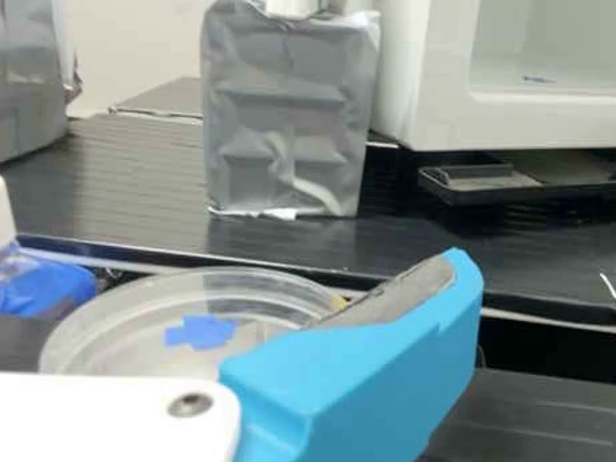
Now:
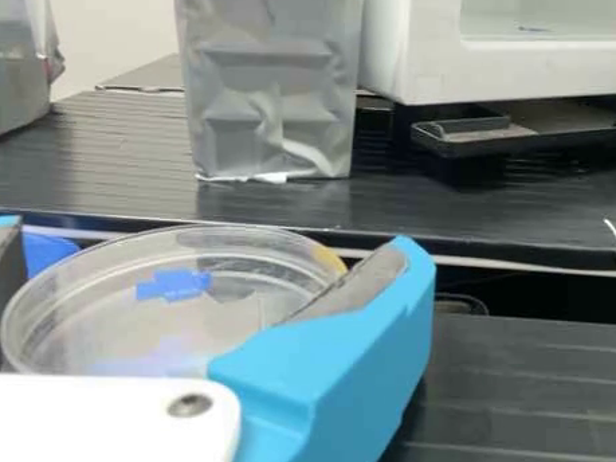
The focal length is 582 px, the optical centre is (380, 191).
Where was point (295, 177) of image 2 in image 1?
[304, 215]
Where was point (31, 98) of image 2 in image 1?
[50, 122]
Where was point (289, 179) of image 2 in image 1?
[298, 216]
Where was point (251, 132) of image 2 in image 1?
[264, 169]
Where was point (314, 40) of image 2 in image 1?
[330, 87]
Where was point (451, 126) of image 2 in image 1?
[456, 173]
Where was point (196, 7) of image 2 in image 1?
[220, 50]
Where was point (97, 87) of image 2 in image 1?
[111, 110]
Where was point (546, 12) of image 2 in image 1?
[550, 59]
